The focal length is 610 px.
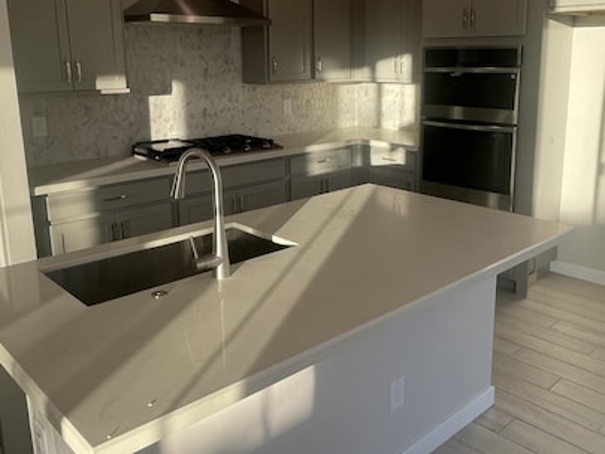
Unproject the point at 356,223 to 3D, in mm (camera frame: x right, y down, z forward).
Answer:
(208, -16, 2315)

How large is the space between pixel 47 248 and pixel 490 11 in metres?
2.93

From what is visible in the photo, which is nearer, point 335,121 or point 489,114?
point 489,114

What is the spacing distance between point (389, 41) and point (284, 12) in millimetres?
863

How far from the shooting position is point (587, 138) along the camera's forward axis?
3.97 m

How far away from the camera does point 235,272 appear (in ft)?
6.05

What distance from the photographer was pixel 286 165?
13.7ft

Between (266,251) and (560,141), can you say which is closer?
(266,251)

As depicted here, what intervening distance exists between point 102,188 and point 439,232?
6.53ft

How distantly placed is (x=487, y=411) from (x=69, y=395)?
199 centimetres

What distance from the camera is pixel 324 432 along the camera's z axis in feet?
6.51

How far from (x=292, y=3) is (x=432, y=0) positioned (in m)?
1.01

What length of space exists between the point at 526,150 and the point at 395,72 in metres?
1.34

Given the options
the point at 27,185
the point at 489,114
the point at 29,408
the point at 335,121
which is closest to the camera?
the point at 29,408

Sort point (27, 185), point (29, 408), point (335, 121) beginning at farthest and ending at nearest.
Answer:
point (335, 121)
point (27, 185)
point (29, 408)

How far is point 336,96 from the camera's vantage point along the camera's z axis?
5122mm

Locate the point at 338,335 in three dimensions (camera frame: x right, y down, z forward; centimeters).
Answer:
(8, 25, 142)

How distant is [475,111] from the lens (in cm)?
384

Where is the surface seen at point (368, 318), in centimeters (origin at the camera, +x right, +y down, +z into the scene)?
(16, 22, 150)

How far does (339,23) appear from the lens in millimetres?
4608

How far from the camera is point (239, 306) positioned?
1.59 m

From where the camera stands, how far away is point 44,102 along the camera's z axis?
12.0ft
